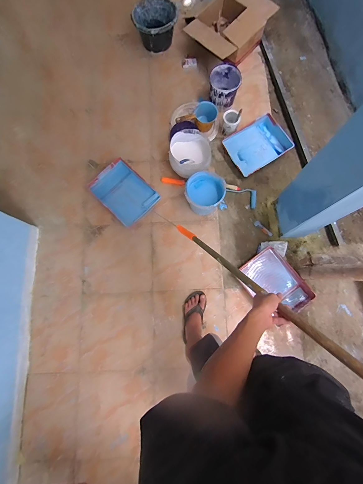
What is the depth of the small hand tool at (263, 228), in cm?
150.1
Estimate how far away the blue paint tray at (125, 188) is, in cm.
152.4
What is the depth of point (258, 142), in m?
1.556
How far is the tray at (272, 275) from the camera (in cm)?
140.7
